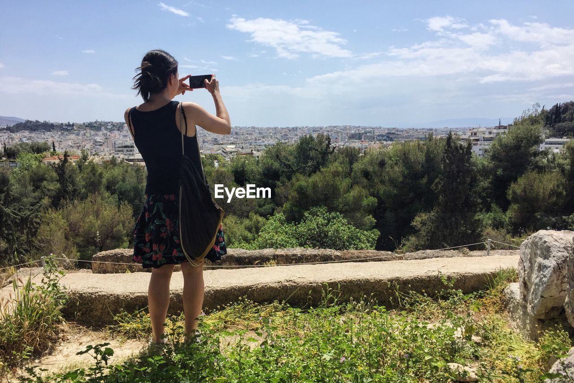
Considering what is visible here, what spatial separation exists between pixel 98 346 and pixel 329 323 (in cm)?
124

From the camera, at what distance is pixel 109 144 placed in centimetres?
6294

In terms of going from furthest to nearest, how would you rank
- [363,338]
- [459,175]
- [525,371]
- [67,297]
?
[459,175]
[67,297]
[363,338]
[525,371]

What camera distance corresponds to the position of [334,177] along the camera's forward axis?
1583cm

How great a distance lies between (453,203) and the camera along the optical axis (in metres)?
18.3

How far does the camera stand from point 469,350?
6.82 feet

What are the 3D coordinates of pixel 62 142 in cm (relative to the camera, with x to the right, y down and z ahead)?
(-3256, -712, 5656)

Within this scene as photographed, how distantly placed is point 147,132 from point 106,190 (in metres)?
22.2

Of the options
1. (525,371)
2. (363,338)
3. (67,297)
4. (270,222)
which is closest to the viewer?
(525,371)

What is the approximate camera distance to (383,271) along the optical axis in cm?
319

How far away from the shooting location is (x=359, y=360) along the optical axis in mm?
1867

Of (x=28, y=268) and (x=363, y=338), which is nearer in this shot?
(x=363, y=338)

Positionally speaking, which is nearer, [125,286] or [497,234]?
[125,286]

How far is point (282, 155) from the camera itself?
2361 cm

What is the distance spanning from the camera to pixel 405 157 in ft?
73.5

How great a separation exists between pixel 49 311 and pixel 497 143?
2345 cm

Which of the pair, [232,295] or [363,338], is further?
[232,295]

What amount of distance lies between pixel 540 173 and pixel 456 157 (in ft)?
14.5

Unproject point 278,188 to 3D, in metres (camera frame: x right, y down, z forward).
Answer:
(-0.45, -0.18, 21.08)

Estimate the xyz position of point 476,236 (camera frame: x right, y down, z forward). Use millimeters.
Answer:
(8142, 1922, 16797)

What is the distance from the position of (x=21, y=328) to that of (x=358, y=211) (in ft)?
47.2

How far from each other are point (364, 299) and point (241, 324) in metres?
0.97

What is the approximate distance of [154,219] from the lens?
2.02 meters
